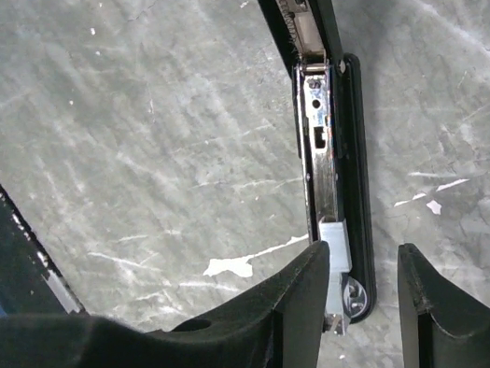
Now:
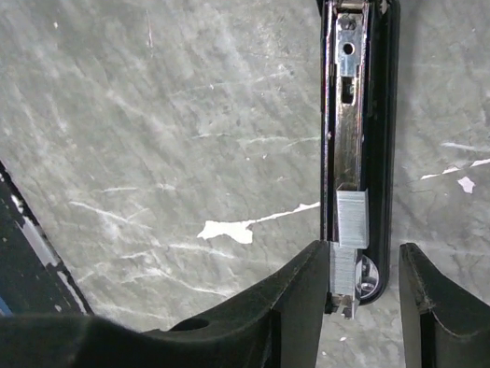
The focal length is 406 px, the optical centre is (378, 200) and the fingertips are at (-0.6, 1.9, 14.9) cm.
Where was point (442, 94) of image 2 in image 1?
[404, 132]
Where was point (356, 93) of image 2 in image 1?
[327, 139]
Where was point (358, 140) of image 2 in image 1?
[333, 178]
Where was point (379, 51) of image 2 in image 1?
[344, 102]
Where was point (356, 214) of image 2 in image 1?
[338, 242]
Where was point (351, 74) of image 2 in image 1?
[321, 124]
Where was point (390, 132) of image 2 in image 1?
[362, 168]
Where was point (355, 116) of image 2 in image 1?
[328, 158]
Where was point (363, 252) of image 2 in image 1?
[349, 275]
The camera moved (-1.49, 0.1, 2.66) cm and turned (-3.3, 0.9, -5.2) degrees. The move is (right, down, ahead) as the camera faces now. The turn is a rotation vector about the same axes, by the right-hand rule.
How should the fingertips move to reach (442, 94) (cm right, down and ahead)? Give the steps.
Match in image 1: (404, 132)
Lens distortion: small
Without the rotation = (404, 132) rotated by (3.3, -0.9, 5.2) degrees = (405, 110)
Shift in x = 405 - 442 = -37 px
Pixels from centre = 405 - 378 = 27 px
Depth = (focal length × move right - pixels from centre × move ahead) / shift = (406 × (-1.49) - 27 × 2.66) / (-37) = (-604.94 - 71.82) / (-37) = -676.76 / (-37) = 18.3 cm
Right of the camera = (x - centre x) × depth / focal length = (442 - 378) × 18.3 / 406 = 2.9 cm
Down from the camera = (y - centre y) × depth / focal length = (94 - 200) × 18.3 / 406 = -4.8 cm
Offset = (right, down, depth) - fingertips = (2.9, -4.8, 18.3) - (-0.6, 1.9, 14.9) = (3.5, -6.7, 3.4) cm
If I closed now, would that point be between the fingertips? no
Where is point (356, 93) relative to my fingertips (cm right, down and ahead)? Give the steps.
Match in image 1: (327, 139)
Lens distortion: small
Without the rotation = (327, 139) rotated by (3.3, -0.9, 5.2) degrees = (327, 110)
Shift in x = 327 - 356 = -29 px
Pixels from centre = 327 - 378 = -51 px
Depth = (focal length × move right - pixels from centre × move ahead) / shift = (406 × (-1.49) - (-51) × 2.66) / (-29) = (-604.94 - (-135.66)) / (-29) = -469.28 / (-29) = 16.2 cm
Right of the camera = (x - centre x) × depth / focal length = (356 - 378) × 16.2 / 406 = -0.9 cm
Down from the camera = (y - centre y) × depth / focal length = (93 - 200) × 16.2 / 406 = -4.3 cm
Offset = (right, down, depth) - fingertips = (-0.9, -4.3, 16.2) - (-0.6, 1.9, 14.9) = (-0.3, -6.2, 1.3) cm
If I closed now, would that point be between the fingertips? no
